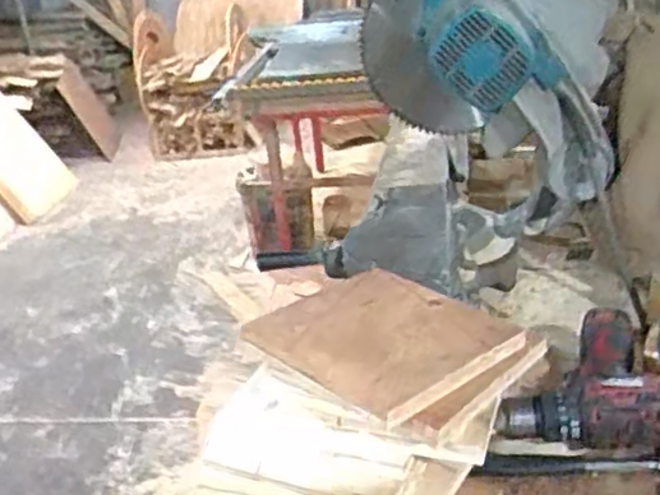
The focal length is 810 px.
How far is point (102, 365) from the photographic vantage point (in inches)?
91.99

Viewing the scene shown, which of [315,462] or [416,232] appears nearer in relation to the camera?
[315,462]

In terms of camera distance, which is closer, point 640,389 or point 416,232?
point 640,389

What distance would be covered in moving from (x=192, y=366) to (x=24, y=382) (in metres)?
0.470

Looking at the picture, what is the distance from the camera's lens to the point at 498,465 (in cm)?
71.7

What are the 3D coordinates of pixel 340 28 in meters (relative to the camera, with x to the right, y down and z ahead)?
(0.035, -0.756, 2.796)

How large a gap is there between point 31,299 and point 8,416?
658mm

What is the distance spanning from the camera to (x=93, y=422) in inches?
82.63

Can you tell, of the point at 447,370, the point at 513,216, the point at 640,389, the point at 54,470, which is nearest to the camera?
the point at 447,370

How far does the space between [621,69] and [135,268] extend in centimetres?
223.6

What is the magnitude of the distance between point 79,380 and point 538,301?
163.4cm

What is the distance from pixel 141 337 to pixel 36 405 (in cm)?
37.7

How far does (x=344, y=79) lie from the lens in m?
2.261

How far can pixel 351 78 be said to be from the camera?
224.7 centimetres

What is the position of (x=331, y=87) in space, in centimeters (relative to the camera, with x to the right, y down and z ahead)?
(0.4, -45.2, 228.5)

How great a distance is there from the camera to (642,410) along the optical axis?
0.675 metres

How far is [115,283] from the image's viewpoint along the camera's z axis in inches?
108.20

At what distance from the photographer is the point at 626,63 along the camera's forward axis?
89.8 centimetres

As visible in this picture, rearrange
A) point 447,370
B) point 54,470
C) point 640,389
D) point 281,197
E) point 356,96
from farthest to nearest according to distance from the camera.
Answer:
1. point 281,197
2. point 356,96
3. point 54,470
4. point 640,389
5. point 447,370

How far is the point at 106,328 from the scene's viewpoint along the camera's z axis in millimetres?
2497

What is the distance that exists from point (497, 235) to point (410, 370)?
1.503 ft

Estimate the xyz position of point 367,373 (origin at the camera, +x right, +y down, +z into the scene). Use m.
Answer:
(0.028, 0.095, 0.614)
